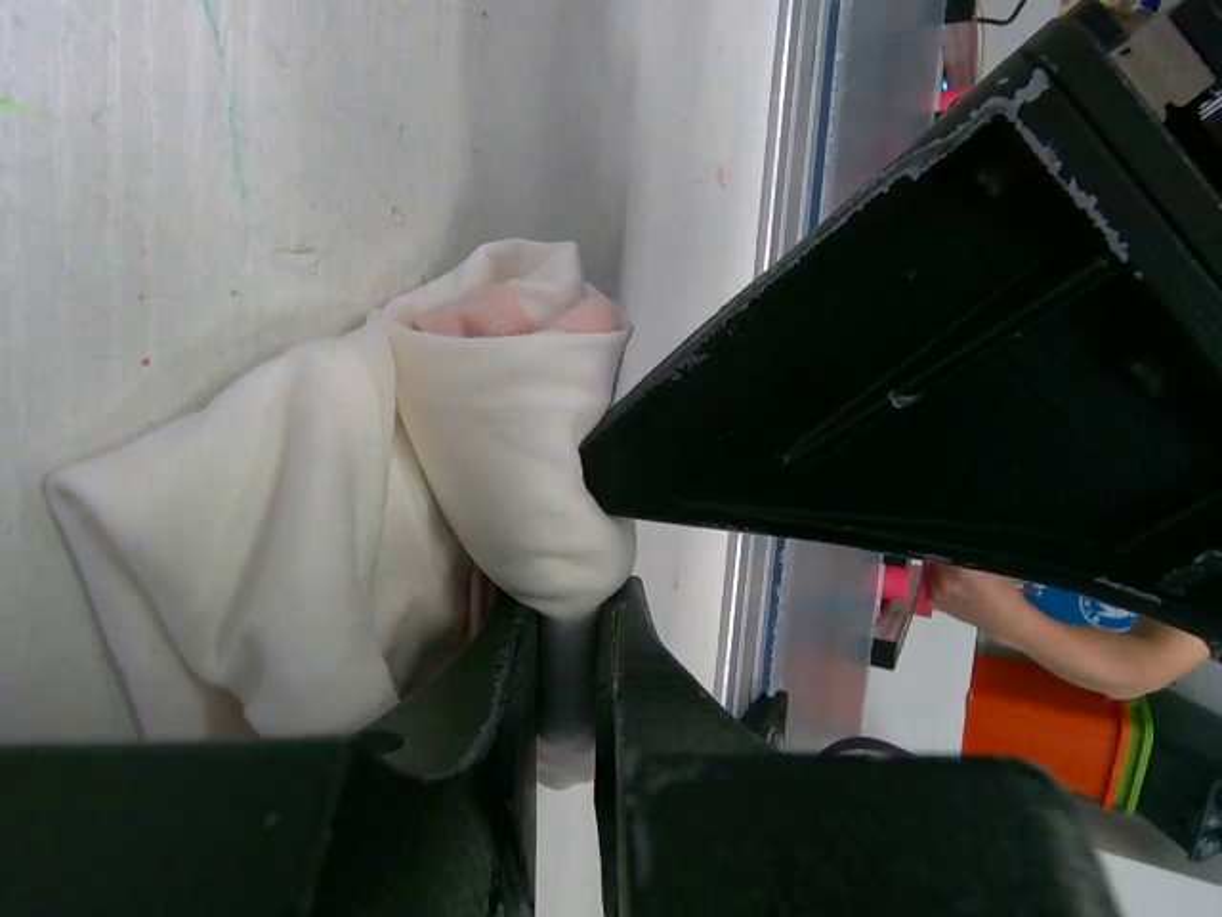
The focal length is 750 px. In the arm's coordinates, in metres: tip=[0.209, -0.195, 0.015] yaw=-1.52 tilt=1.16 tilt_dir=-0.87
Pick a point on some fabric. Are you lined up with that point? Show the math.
Fabric: pixel (287, 553)
Spot straight below the gripper: (524, 574)
Offset right in the picture ≈ -0.062 m
Offset up in the picture ≈ 0.027 m
Picture right, in the arm's axes = (cos(yaw), sin(yaw)) = (cos(-1.52), sin(-1.52)) = (0.051, -0.999)
Picture up, in the arm's axes = (-sin(yaw), cos(yaw)) = (0.999, 0.051)
Move = offset right × picture right + offset up × picture up = -0.062 × (0.051, -0.999) + 0.027 × (0.999, 0.051) = (0.024, 0.063) m
Target = tip + move = (0.209, -0.195) + (0.024, 0.063) = (0.233, -0.132) m
Distance to move = √(0.024² + 0.063²) = 0.067 m
Lined up (within 0.02 m)? 0.067 ≥ 0.02, so no
